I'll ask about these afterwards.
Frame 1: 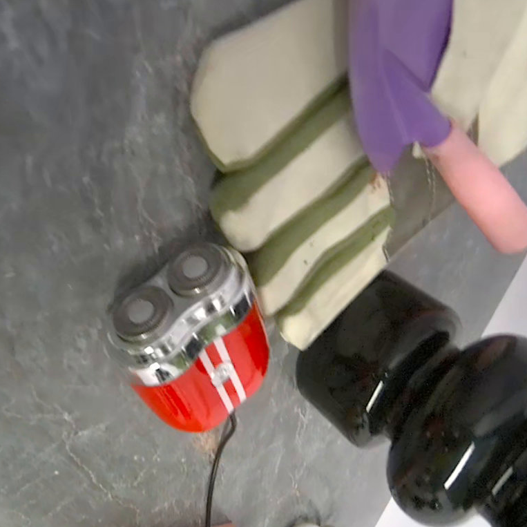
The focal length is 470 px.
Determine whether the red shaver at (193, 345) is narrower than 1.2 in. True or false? false
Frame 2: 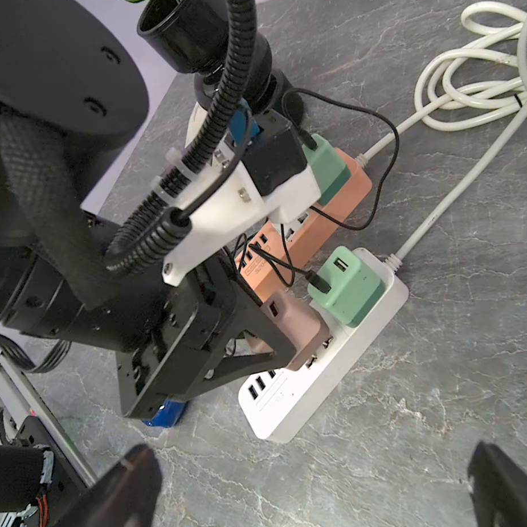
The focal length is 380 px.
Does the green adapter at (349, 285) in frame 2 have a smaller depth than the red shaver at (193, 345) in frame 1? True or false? false
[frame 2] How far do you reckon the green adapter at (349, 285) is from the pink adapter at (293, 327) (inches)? 1.8 in
